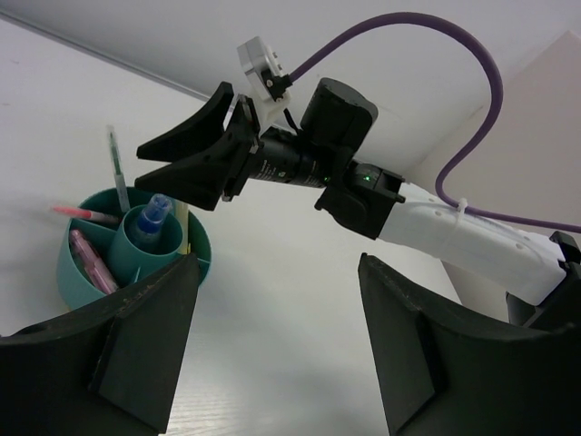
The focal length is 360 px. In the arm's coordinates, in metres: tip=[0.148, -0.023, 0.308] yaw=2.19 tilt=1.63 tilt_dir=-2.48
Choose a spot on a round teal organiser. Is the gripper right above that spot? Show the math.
Round teal organiser: at (130, 263)
Going straight down, the gripper lands at: (96, 429)
Gap right in the picture ≈ -0.034 m (measured in the arm's xy plane; from this camera angle, the point appears right of the landing spot)
Gap up in the picture ≈ 0.121 m
Picture right, in the arm's axes = (cos(yaw), sin(yaw)) = (cos(2.19), sin(2.19)) = (-0.580, 0.814)
Picture up, in the arm's axes = (-sin(yaw), cos(yaw)) = (-0.814, -0.580)
Move = gap right * picture right + gap up * picture up = -0.034 * (-0.580, 0.814) + 0.121 * (-0.814, -0.580) = (-0.079, -0.098) m
Goal = tip + move = (0.148, -0.023) + (-0.079, -0.098) = (0.069, -0.121) m
Distance to move = sqrt((-0.079)^2 + (-0.098)^2) = 0.126 m
Lined up (within 0.02 m)? 0.126 >= 0.02, so no
